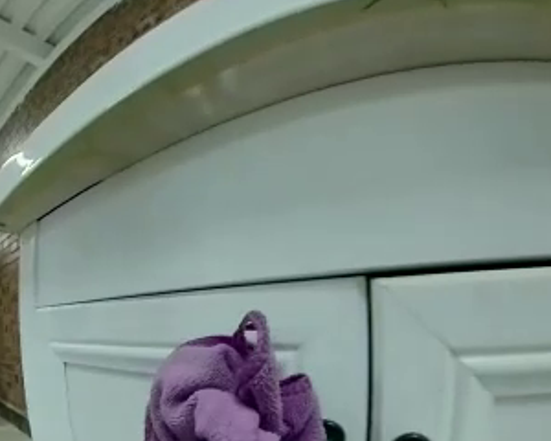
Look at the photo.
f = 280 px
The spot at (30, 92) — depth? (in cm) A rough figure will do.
The spot at (30, 92) sits about 171 cm away.
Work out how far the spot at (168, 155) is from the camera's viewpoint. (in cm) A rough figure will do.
Depth: 17 cm.
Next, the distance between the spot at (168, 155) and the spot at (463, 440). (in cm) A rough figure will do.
About 21 cm apart.
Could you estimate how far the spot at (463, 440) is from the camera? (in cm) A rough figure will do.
Around 8 cm.
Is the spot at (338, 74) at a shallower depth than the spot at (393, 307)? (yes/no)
no
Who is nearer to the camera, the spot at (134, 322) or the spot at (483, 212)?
The spot at (483, 212) is closer to the camera.
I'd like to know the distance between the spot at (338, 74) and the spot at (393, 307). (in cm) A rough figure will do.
roughly 11 cm
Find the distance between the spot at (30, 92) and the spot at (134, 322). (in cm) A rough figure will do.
They're about 260 cm apart.
